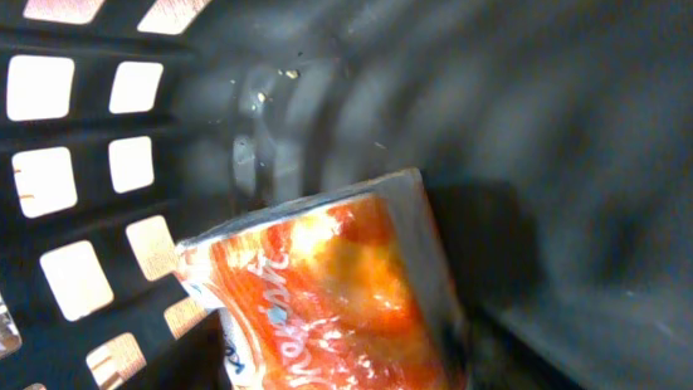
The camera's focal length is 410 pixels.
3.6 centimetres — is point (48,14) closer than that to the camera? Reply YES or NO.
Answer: NO
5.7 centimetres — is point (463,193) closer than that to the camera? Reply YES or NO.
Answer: NO
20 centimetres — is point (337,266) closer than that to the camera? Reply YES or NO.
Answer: YES
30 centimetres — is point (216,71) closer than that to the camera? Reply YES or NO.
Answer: YES
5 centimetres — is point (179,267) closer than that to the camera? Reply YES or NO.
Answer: NO
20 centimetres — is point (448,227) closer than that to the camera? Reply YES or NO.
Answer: YES
